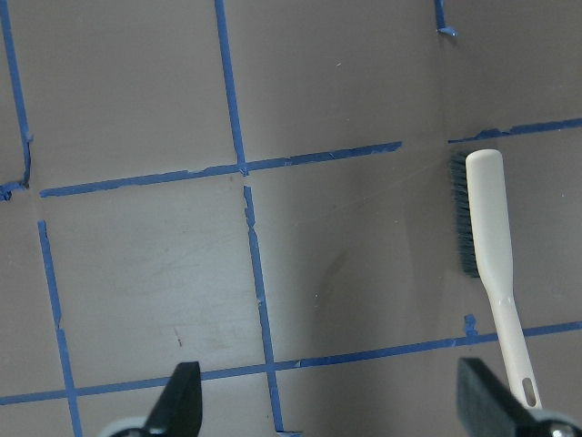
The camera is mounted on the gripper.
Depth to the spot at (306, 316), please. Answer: Maybe 49.8cm.
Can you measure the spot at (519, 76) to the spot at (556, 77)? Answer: 4.2cm
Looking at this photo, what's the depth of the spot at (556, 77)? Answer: That's 47.9cm.
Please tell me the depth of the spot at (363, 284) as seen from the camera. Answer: Depth: 49.6cm.
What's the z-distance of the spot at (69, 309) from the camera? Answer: It's 49.5cm away.
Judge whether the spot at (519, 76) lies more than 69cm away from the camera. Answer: No.
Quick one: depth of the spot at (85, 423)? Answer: Close to 50.5cm.
